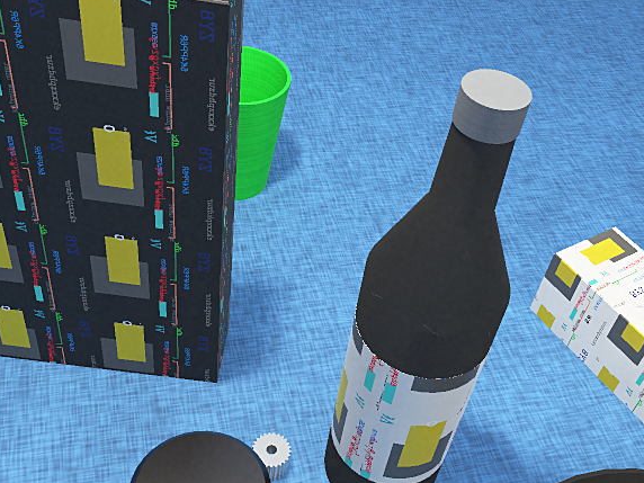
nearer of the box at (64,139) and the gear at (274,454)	box
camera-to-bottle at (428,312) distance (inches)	15.0
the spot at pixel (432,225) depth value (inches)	14.6
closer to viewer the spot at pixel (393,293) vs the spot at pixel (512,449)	spot at pixel (393,293)
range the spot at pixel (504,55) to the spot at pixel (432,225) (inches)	25.2
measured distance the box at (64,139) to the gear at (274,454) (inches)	9.3
